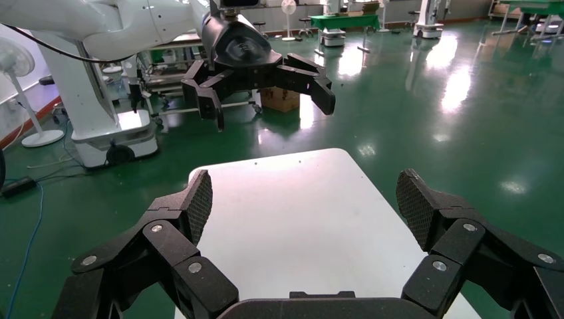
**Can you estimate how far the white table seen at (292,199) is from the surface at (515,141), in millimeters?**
The distance is about 2782 mm.

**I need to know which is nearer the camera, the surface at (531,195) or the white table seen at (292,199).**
The white table seen at (292,199) is in front.

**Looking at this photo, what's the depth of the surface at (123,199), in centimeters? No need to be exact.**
214 cm from the camera.

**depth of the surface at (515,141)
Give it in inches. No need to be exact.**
I'd estimate 104 in.

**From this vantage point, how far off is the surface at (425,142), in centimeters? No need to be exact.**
I'd say 268 cm.

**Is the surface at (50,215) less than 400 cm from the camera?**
Yes.

